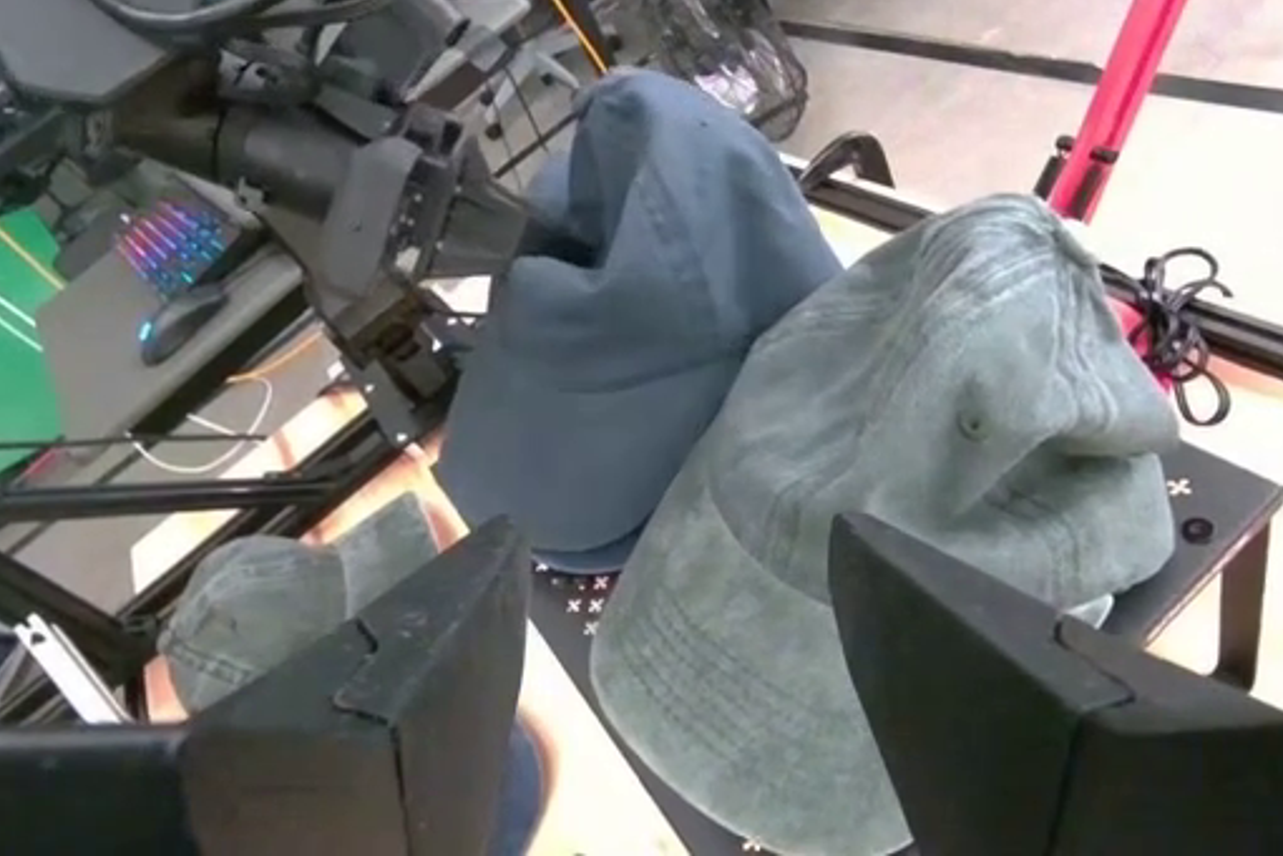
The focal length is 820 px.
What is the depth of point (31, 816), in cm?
3.6
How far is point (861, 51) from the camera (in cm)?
268.1
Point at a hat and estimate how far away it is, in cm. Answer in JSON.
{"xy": [947, 406], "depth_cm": 22.5}
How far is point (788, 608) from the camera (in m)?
0.250
